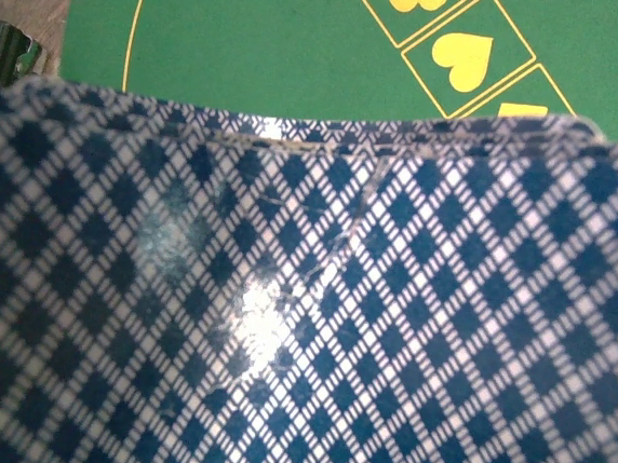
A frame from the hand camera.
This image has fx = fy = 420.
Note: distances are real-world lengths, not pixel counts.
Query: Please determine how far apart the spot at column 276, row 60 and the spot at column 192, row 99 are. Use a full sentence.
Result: Going straight from the spot at column 276, row 60 to the spot at column 192, row 99 covers 0.049 m.
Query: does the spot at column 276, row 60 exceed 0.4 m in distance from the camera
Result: No.
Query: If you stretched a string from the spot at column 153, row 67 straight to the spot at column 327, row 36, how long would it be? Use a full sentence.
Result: The real-world distance between the spot at column 153, row 67 and the spot at column 327, row 36 is approximately 0.094 m.
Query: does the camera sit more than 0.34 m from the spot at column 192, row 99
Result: No.
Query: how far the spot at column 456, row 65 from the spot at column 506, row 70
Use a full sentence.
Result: The real-world distance between the spot at column 456, row 65 and the spot at column 506, row 70 is approximately 0.026 m.
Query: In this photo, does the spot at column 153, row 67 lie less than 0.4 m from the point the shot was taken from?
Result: Yes.
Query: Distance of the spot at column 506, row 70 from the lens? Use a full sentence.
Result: The spot at column 506, row 70 is at a depth of 0.220 m.
